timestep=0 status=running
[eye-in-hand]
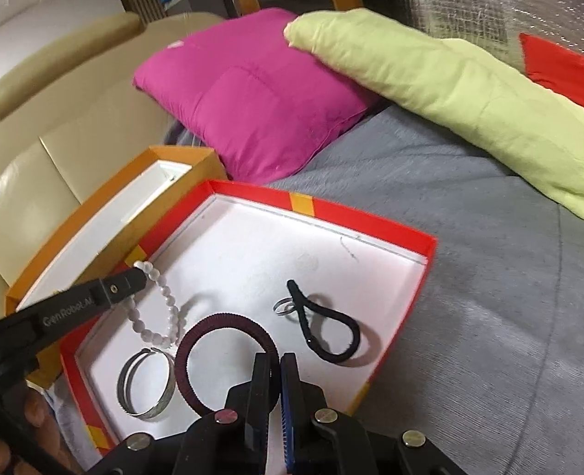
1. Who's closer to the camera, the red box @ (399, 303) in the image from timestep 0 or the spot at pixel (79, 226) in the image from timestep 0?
red box @ (399, 303) in the image from timestep 0
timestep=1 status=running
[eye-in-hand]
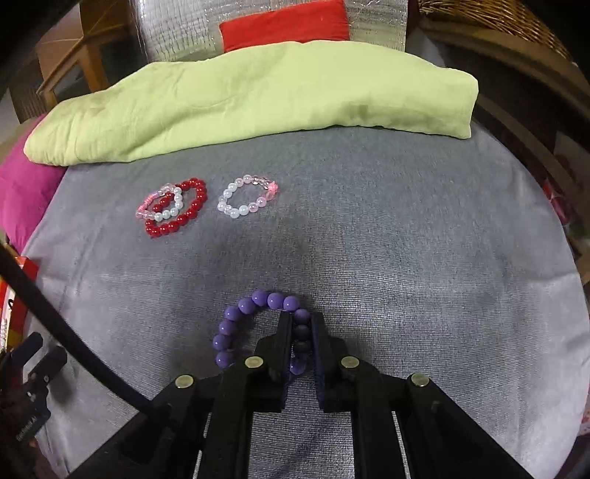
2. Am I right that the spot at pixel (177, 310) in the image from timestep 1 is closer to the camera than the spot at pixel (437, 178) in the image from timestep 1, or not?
Yep
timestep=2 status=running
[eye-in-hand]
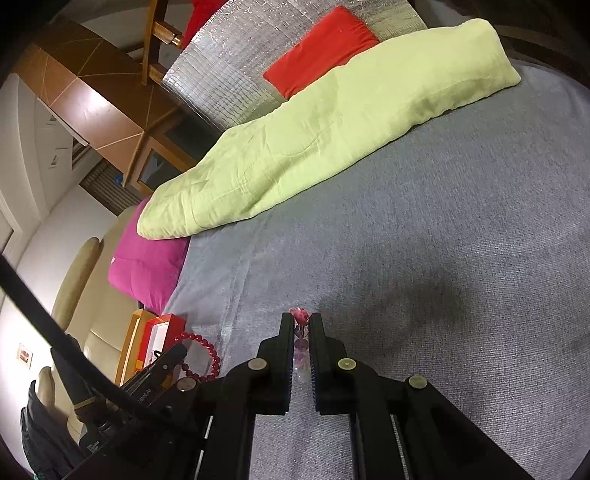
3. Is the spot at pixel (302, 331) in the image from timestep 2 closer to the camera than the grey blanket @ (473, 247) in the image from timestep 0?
Yep
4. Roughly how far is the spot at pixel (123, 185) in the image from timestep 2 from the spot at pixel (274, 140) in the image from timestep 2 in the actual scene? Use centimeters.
111.5
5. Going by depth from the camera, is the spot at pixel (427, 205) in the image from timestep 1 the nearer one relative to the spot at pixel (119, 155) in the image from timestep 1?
Yep
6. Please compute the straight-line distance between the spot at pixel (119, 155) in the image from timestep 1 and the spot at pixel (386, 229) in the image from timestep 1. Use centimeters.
38.3
